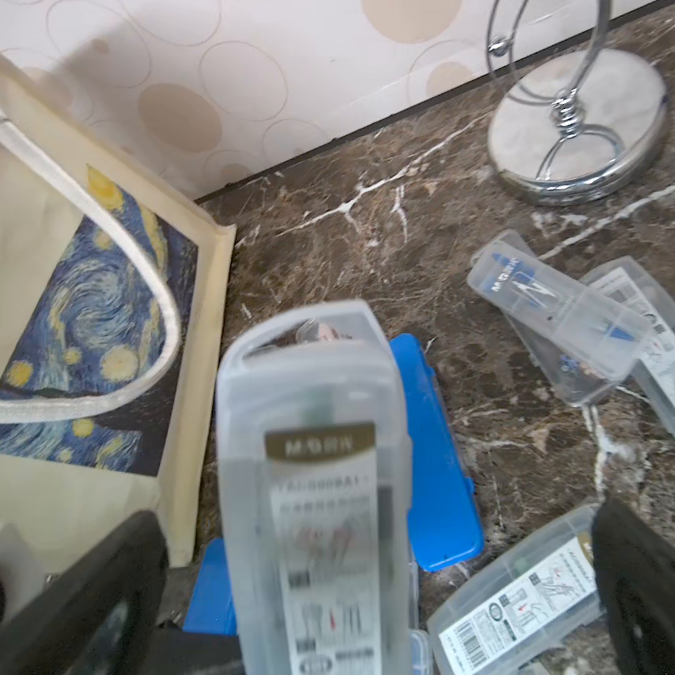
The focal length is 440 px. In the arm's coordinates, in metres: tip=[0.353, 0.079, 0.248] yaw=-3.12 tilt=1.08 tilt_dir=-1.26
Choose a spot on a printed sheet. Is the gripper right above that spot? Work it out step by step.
Printed sheet: pixel (317, 474)
Spot straight below the gripper: (396, 532)
Error right in the image ≈ -0.010 m
Error up in the image ≈ 0.010 m
Image right, in the arm's axes = (cos(yaw), sin(yaw)) = (cos(-3.12), sin(-3.12)) = (-1.000, -0.022)
Image up, in the arm's axes = (-sin(yaw), cos(yaw)) = (0.022, -1.000)
Move = error right × image right + error up × image up = -0.010 × (-1.000, -0.022) + 0.010 × (0.022, -1.000) = (0.010, -0.010) m
Target = tip + move = (0.353, 0.079) + (0.010, -0.010) = (0.363, 0.069) m
Distance to move = √(0.010² + (-0.010)²) = 0.014 m
Lined up (within 0.02 m)? 0.014 < 0.02, so yes
